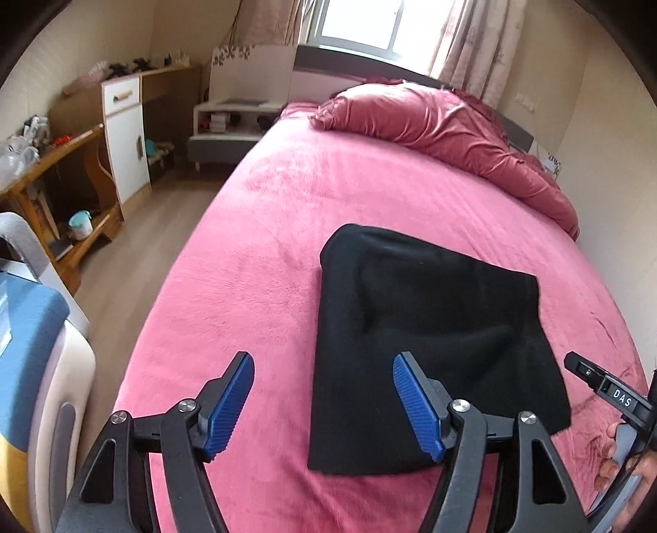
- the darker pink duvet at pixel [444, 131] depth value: 0.792 m.
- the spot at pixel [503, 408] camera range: 0.149 m.
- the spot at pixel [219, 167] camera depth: 1.408 m.
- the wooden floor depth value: 0.961 m.
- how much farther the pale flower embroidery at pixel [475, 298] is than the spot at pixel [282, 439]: No pale flower embroidery in view.
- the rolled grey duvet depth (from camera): Not visible.
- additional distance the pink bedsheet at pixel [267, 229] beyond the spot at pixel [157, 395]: 0.171 m.
